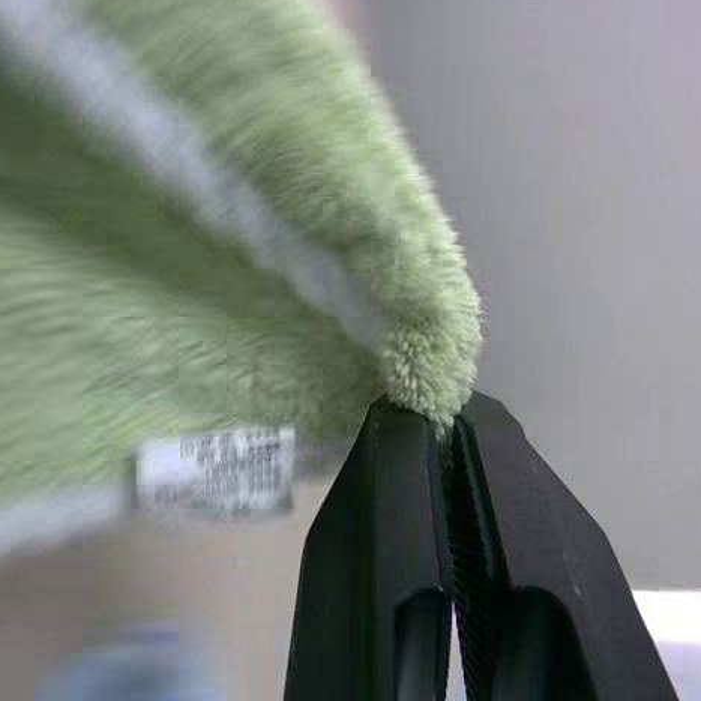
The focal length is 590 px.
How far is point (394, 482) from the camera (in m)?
0.07
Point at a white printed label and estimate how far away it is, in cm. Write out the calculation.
Pixel: (239, 469)
Edge pixels: (137, 472), (293, 472)
Apparent size = 293 - 137 = 156 px
Actual size ≈ 2.3 cm
Depth = focal length · actual size / apparent size = 590 · 2.3 / 156 = 8.7 cm
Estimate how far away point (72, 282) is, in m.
0.09
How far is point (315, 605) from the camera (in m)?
0.06
